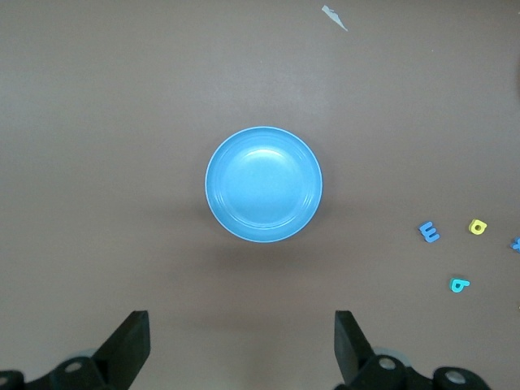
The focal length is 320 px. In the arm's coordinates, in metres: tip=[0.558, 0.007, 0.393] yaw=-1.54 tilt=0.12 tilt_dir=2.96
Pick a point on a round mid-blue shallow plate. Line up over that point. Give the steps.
Round mid-blue shallow plate: pixel (264, 183)
Spot straight below the gripper: (262, 187)
Error right in the picture ≈ 0.003 m
Error up in the picture ≈ 0.008 m
Picture right, in the arm's axes = (cos(yaw), sin(yaw)) = (cos(-1.54), sin(-1.54)) = (0.031, -1.000)
Picture up, in the arm's axes = (-sin(yaw), cos(yaw)) = (1.000, 0.031)
Move = error right × picture right + error up × picture up = 0.003 × (0.031, -1.000) + 0.008 × (1.000, 0.031) = (0.008, -0.003) m
Target = tip + move = (0.558, 0.007) + (0.008, -0.003) = (0.566, 0.004) m
Length of the move = √(0.008² + (-0.003)²) = 0.009 m
Lined up to begin with (within 0.02 m)? 0.009 < 0.02, so yes
